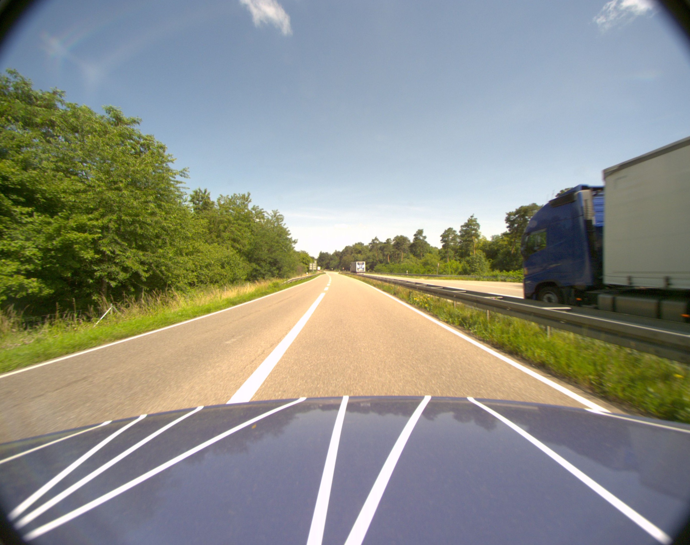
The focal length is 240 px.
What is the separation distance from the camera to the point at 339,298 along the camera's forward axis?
14.3m

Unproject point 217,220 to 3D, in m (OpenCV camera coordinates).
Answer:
(-19.36, -8.20, 36.46)

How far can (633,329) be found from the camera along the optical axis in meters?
5.63

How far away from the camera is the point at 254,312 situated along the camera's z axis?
1030cm

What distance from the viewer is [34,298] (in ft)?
26.0

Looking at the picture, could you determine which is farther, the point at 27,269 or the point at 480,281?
the point at 480,281

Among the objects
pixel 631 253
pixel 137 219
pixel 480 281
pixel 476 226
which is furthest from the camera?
pixel 476 226

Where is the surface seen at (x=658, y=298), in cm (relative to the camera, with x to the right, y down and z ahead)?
(674, 51, 523)

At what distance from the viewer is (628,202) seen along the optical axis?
5.73 meters

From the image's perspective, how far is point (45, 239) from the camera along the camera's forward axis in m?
7.65

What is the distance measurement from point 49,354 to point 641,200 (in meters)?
13.4

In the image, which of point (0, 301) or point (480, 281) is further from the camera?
point (480, 281)

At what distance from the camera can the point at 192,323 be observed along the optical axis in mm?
8482

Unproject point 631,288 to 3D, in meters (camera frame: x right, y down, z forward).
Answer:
(6.68, 0.31, 5.69)

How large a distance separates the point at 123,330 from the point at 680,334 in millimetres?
13576

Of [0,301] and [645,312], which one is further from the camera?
[0,301]

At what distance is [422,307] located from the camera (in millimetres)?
10330

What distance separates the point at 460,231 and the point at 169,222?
237 feet

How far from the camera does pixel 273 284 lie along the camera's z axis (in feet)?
66.8

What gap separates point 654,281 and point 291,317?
384 inches

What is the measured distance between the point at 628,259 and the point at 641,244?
1.35 feet

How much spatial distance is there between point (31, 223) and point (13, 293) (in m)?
2.61

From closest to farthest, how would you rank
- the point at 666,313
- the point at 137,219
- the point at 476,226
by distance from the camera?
the point at 666,313 < the point at 137,219 < the point at 476,226
